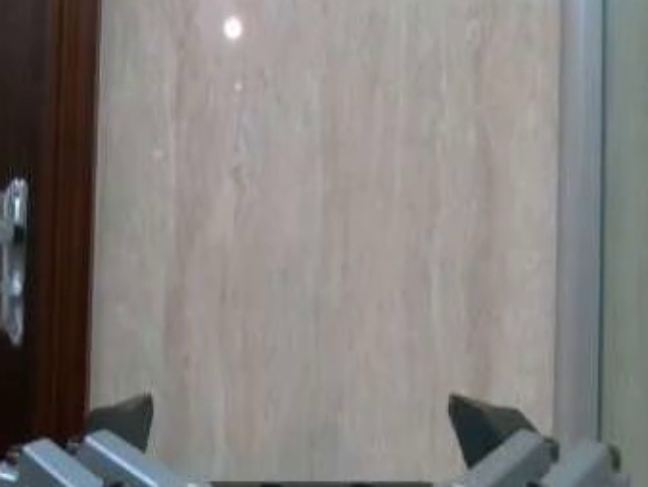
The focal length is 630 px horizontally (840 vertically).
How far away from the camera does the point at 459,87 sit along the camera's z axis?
70.5 centimetres

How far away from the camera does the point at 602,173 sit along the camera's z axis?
68.3 cm

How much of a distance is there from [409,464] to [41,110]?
49.4 centimetres

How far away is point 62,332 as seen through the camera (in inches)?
24.96

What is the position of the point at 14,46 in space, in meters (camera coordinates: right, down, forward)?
(-0.386, -0.184, 0.738)

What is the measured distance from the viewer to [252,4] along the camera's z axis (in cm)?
67.8

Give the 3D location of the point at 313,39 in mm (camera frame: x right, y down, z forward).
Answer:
(-12, -170, 686)

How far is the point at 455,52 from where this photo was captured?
2.312 feet

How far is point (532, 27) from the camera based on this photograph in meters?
0.716

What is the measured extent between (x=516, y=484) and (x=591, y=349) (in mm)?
582

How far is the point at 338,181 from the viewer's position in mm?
689

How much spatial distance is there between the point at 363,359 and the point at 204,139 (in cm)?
25.1

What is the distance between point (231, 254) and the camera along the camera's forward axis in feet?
2.214

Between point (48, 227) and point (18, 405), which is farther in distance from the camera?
point (18, 405)

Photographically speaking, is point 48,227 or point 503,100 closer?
point 48,227

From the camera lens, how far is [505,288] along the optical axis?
0.710m

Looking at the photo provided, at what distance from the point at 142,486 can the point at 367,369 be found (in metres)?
0.569

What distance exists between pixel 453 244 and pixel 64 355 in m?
0.428

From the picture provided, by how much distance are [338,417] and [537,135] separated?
32.3cm

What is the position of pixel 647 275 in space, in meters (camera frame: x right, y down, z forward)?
(0.352, 0.025, 0.714)
